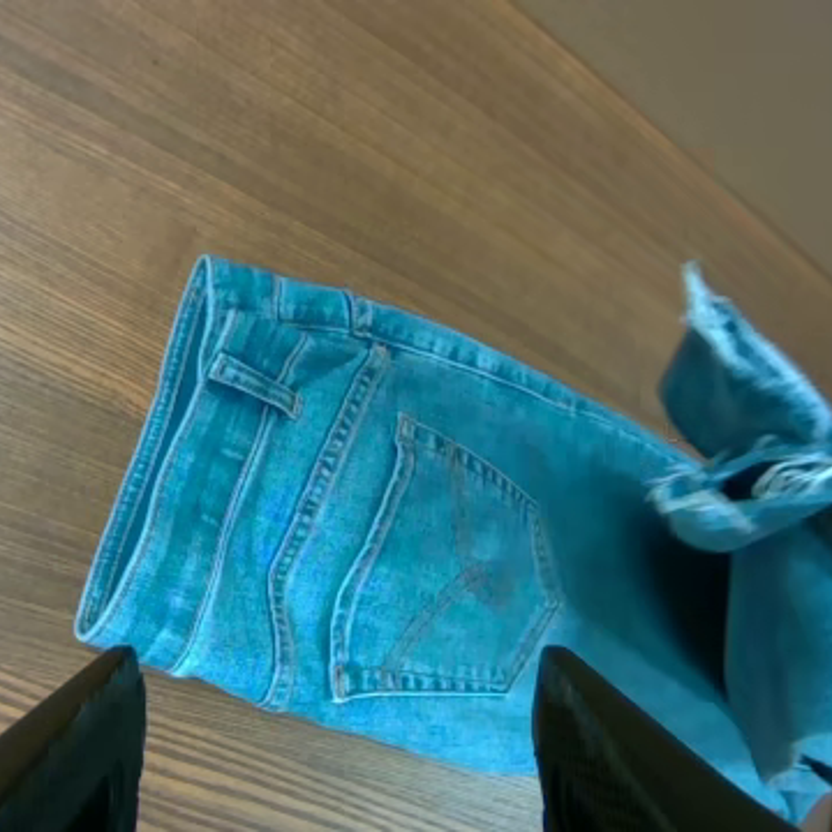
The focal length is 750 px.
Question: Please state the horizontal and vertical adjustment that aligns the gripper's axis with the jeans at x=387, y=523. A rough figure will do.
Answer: 2 cm to the right; 14 cm down.

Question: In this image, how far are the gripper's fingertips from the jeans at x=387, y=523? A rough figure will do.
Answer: 28 cm.

